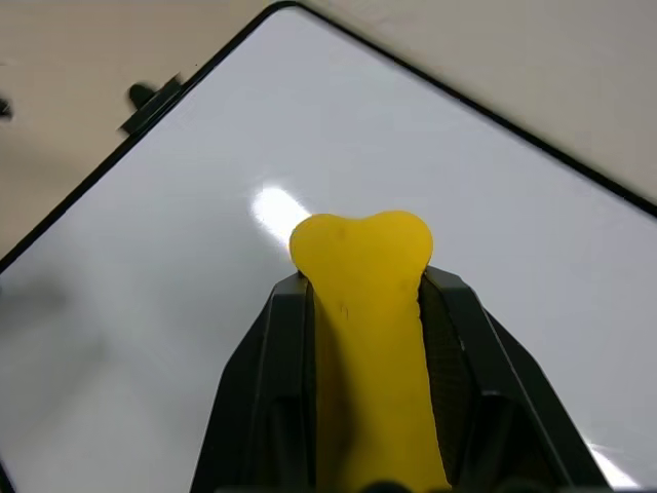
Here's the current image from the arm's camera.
Operator: How far does the camera sit from the surface at (458, 339), in inches? Just the number.
Robot: 3
Operator: How far does the camera sit from the yellow eraser seen at (364, 308), in inches? Just the number.
Robot: 4
Operator: How far does the camera sit from the surface at (487, 330), in inches? Just the number.
Robot: 3
Operator: How far does the camera sit from the surface at (248, 333), in inches? Just the number.
Robot: 3
Operator: How far does the camera sit from the surface at (448, 347), in inches? Just the number.
Robot: 3
